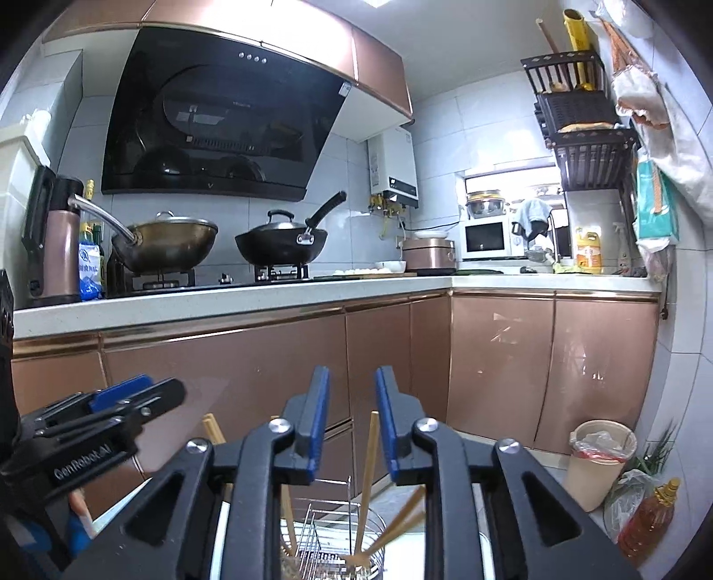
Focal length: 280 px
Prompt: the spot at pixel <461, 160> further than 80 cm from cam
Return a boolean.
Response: true

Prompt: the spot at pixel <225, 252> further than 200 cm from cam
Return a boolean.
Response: false

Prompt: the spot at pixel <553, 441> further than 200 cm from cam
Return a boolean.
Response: false

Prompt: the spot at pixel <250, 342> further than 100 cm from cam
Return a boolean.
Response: false

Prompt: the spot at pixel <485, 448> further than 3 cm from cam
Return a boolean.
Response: true

